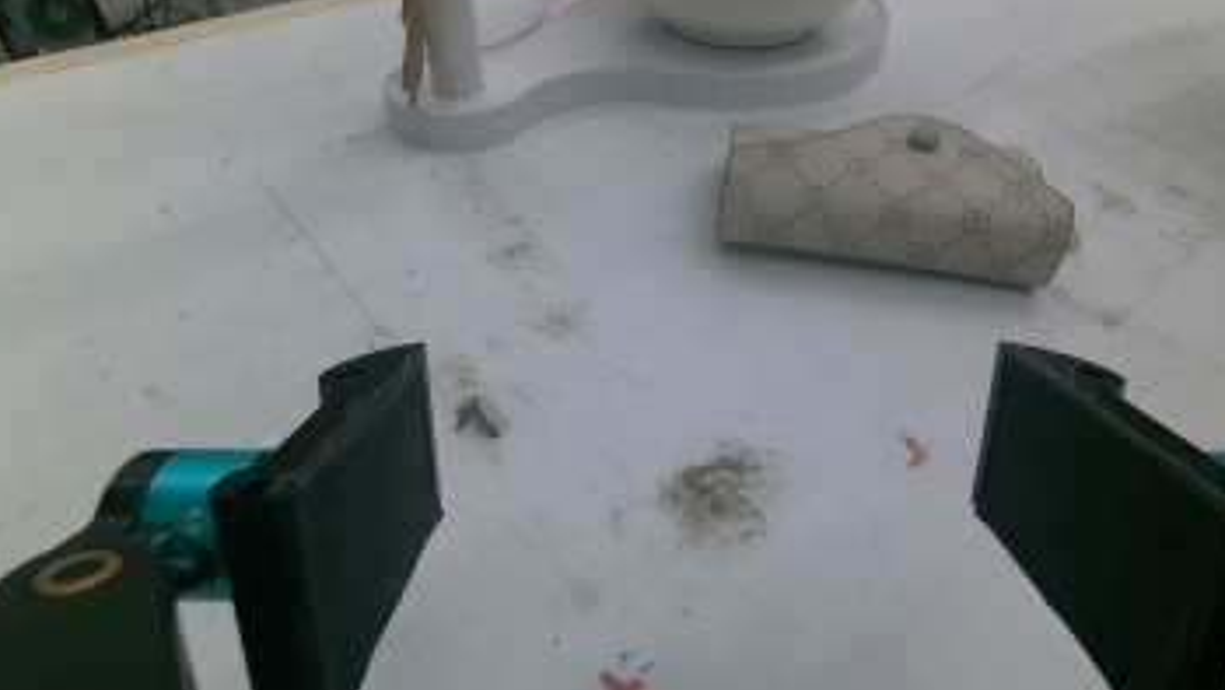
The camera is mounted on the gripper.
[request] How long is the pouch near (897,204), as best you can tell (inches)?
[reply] Around 4.2 in
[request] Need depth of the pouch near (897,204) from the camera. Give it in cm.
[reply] Around 23.5 cm
